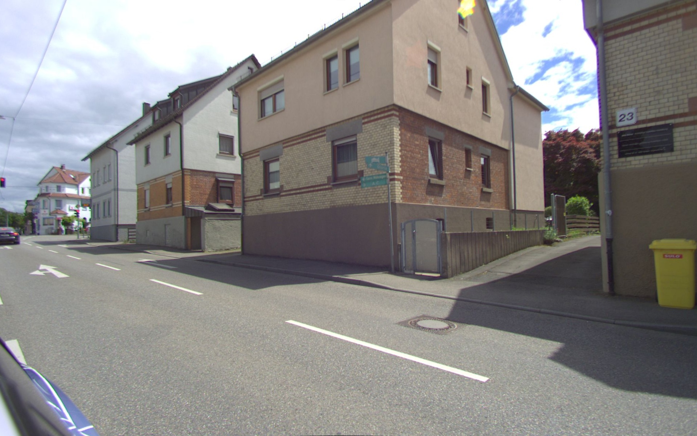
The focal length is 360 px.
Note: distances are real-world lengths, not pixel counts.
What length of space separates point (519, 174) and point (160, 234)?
21226mm

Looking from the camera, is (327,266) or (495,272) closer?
(495,272)

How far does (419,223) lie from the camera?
32.3 feet

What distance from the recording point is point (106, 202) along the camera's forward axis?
3289cm

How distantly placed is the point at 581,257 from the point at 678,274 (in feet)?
16.1

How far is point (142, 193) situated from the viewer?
25989mm

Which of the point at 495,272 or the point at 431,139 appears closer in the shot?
the point at 495,272

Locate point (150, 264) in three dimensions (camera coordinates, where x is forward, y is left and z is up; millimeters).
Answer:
(13349, 7101, -1699)

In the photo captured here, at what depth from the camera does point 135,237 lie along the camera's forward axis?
2671 cm

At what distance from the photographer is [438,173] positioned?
1243cm

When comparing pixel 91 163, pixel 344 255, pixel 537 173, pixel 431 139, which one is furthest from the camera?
pixel 91 163

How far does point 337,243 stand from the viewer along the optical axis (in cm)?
1196

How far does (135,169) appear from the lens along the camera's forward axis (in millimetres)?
32065

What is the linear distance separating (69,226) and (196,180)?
65853mm

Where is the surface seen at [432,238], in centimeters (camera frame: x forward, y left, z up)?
(959, -235, -57)

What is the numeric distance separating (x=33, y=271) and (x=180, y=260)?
474 centimetres

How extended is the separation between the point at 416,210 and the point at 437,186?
167cm

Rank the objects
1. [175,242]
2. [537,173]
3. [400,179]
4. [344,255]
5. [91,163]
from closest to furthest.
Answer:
1. [400,179]
2. [344,255]
3. [537,173]
4. [175,242]
5. [91,163]

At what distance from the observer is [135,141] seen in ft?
85.2

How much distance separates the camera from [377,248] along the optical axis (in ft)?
35.4

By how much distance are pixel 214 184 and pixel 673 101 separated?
68.8 feet

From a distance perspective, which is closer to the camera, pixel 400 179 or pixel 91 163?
pixel 400 179

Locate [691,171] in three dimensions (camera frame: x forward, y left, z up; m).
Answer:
(6.10, -5.87, 0.74)
